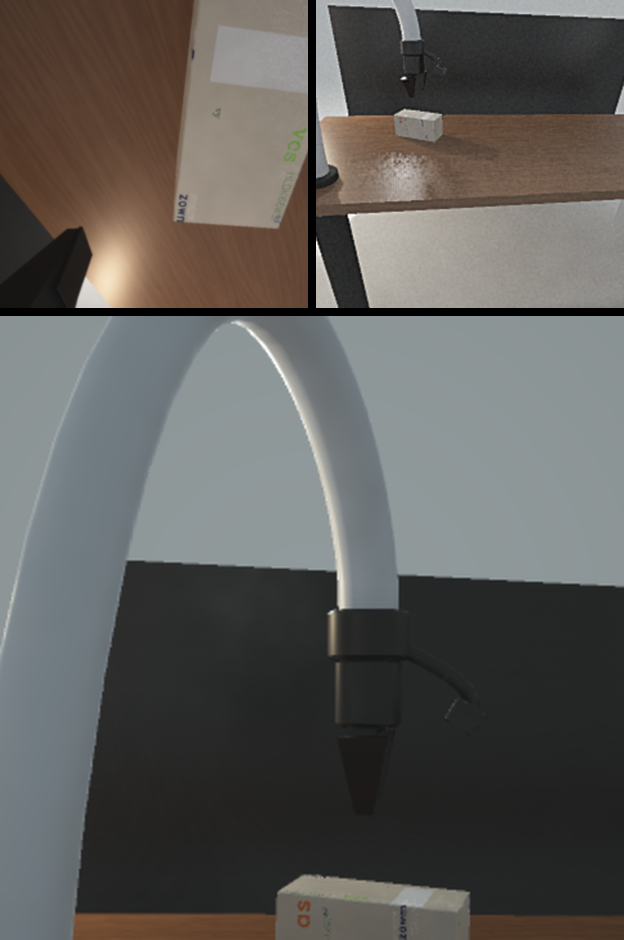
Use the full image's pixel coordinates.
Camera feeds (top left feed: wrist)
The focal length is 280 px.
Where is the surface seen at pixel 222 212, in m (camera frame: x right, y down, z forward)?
(0.043, 0.037, 0.171)

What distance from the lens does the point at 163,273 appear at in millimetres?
323

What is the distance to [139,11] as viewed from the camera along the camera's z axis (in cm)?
18.7

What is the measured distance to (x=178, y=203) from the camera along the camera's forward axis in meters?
0.170

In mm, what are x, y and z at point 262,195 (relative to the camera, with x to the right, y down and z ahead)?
(66, 25, 161)

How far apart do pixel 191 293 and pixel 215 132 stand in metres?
0.269

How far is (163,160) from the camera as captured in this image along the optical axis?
0.244 meters

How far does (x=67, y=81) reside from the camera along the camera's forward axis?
8.56 inches

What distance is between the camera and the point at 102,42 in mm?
200

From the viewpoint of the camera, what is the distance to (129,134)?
235 mm

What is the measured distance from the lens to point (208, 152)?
150mm

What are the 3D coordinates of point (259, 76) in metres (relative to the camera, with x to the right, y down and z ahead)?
(0.050, -0.037, 0.126)

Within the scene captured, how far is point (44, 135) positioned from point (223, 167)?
0.514 ft

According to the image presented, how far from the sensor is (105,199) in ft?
0.896
